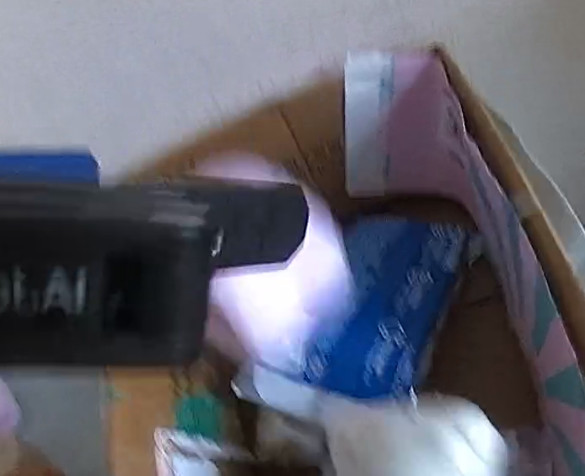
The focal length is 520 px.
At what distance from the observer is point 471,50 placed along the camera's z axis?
0.714ft

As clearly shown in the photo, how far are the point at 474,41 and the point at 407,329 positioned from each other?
0.133 metres

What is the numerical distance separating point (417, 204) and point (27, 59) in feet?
0.638

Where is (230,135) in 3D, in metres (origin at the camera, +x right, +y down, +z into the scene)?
(-0.028, -0.046, 0.230)

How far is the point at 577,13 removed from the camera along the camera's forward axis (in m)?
0.203

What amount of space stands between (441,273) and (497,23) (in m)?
0.118

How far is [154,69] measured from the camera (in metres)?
0.205

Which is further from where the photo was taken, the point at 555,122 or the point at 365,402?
the point at 555,122

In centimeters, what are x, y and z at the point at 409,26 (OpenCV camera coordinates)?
(4.6, -9.3, 20.7)

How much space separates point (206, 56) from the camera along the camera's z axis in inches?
8.09

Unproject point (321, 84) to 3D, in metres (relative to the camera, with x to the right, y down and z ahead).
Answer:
(0.011, -0.068, 0.222)

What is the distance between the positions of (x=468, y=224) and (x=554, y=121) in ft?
0.270

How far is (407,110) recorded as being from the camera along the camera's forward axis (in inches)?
8.78

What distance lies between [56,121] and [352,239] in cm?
14.8

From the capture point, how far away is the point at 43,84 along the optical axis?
0.647 ft

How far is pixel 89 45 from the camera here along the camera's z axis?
19.1 centimetres

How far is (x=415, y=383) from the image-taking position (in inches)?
7.07

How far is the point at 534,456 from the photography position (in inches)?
6.39

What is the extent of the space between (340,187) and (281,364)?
0.313 feet
